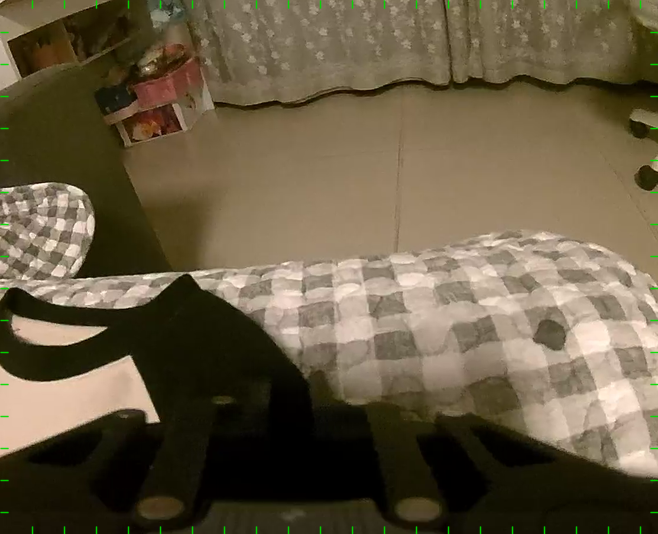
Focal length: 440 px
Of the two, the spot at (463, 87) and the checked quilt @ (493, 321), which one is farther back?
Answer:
spot at (463, 87)
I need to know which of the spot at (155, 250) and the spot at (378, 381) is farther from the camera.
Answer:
spot at (155, 250)
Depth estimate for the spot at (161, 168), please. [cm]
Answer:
140.5
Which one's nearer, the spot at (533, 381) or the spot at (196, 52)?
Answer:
spot at (533, 381)
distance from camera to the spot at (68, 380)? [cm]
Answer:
18.8
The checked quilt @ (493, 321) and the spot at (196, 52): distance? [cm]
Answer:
176.2
